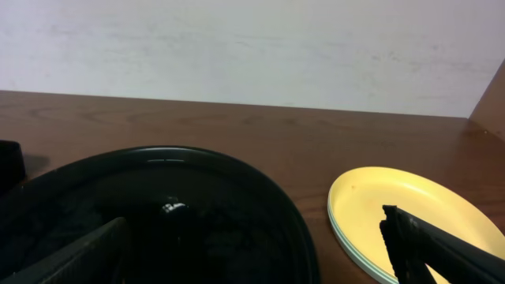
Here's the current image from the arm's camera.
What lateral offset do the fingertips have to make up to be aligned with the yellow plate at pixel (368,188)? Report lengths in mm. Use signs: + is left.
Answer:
-170
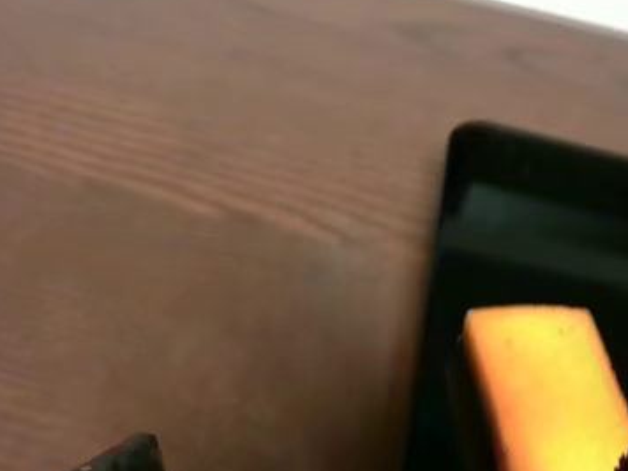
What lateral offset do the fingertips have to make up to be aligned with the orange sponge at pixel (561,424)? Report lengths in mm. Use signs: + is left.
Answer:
-66
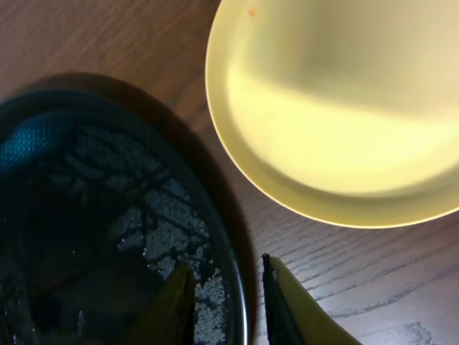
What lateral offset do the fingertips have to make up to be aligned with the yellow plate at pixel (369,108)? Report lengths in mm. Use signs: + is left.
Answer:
-93
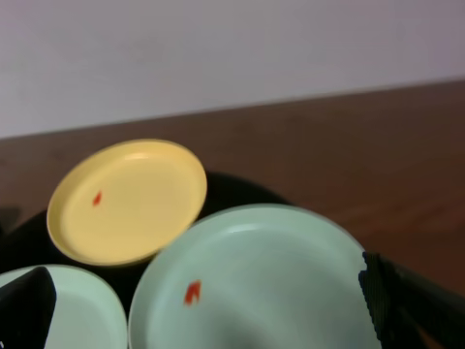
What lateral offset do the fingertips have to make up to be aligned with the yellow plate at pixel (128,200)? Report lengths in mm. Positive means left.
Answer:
+87
